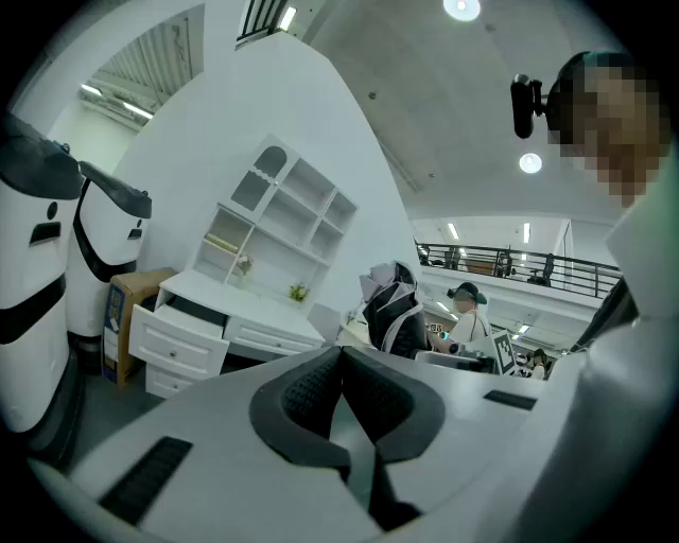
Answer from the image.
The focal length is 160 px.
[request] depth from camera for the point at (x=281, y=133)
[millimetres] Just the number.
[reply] 1233
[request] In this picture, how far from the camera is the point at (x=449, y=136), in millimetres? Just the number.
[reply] 3116
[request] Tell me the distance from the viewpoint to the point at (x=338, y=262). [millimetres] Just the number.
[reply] 1820
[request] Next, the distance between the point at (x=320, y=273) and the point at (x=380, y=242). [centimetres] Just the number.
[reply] 101.5
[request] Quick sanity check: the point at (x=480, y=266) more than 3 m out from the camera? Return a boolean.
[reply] True
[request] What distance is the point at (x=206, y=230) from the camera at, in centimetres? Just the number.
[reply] 89.8
